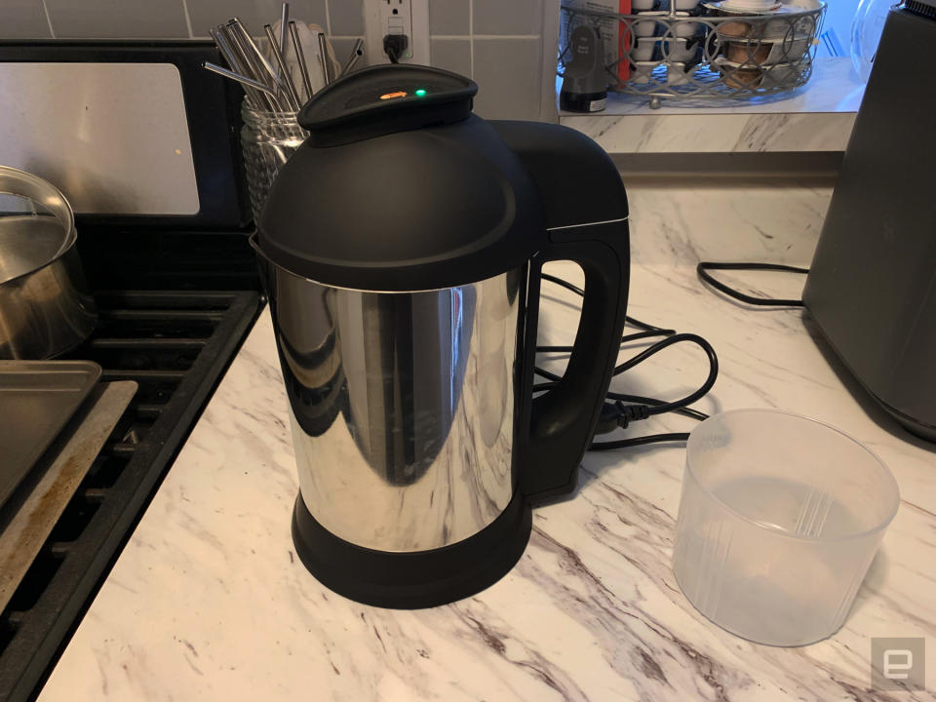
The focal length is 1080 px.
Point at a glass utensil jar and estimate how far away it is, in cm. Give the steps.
Position in the image: (266, 149)
Opposite edges: (253, 220), (274, 112)
Span in the image = √((274 - 253)² + (220 - 112)²) = 110 px
Real span ≈ 9.1 cm
Distance = focal length × real span / span in the image = 1080 × 9.1 / 110 = 89.3 cm
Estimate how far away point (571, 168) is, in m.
0.605
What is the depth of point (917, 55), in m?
0.734
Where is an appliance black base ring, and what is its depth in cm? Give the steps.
Position in the image: (413, 565)
Opposite edges: (306, 565), (523, 552)
Span in the image = √((523 - 306)² + (565 - 552)²) = 217 px
Real span ≈ 12.9 cm
Distance = focal length × real span / span in the image = 1080 × 12.9 / 217 = 64.2 cm
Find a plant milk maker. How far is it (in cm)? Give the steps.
Position in the image: (433, 327)
Opposite edges: (417, 604), (445, 73)
Span in the image = √((445 - 417)² + (604 - 73)²) = 532 px
Real span ≈ 29.1 cm
Distance = focal length × real span / span in the image = 1080 × 29.1 / 532 = 59.1 cm
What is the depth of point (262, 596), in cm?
64.3
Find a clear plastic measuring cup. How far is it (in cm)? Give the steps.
Position in the image: (778, 525)
Opposite edges: (764, 642), (790, 415)
Span in the image = √((790 - 764)² + (642 - 415)²) = 228 px
Real span ≈ 13.4 cm
Distance = focal length × real span / span in the image = 1080 × 13.4 / 228 = 63.5 cm
